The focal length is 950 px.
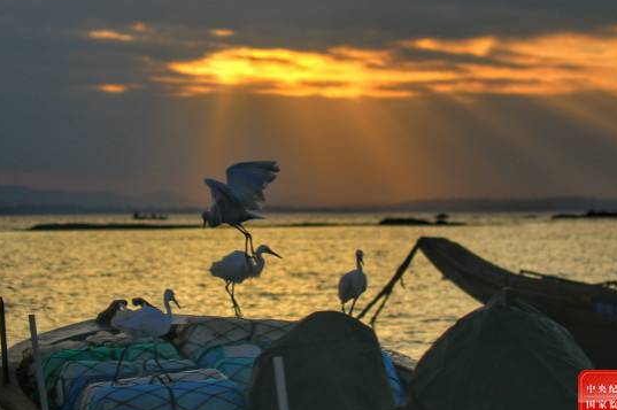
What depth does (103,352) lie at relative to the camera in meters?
9.59

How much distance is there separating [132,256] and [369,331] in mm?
73166

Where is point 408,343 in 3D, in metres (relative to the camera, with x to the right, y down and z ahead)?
(2.62, 3.65, 24.91)

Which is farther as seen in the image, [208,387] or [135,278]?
[135,278]

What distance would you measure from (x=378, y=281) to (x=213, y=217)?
41.9m

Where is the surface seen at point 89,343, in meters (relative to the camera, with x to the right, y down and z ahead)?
(-2.40, 1.52, 10.36)

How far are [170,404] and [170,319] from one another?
5.52 ft

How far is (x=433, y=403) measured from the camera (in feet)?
22.5

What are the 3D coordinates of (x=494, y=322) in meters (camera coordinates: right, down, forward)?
(1.38, 0.87, 7.03)

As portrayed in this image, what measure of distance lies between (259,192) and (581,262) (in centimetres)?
6258

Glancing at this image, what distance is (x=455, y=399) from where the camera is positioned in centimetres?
680

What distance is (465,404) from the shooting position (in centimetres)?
674

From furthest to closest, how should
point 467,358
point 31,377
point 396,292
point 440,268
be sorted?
point 396,292, point 440,268, point 31,377, point 467,358

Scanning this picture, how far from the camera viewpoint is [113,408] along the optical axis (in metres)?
7.62

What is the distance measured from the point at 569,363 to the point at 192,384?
3.01 meters

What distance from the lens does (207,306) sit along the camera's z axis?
121ft

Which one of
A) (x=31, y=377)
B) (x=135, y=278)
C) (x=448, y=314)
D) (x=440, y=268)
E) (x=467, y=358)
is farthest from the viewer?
(x=135, y=278)

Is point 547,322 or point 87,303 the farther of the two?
point 87,303

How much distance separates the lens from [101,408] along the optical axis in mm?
7708

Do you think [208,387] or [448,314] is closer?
[208,387]

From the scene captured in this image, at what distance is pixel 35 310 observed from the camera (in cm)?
3614

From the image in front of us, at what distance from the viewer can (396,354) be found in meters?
11.3

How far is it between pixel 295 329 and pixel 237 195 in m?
4.42
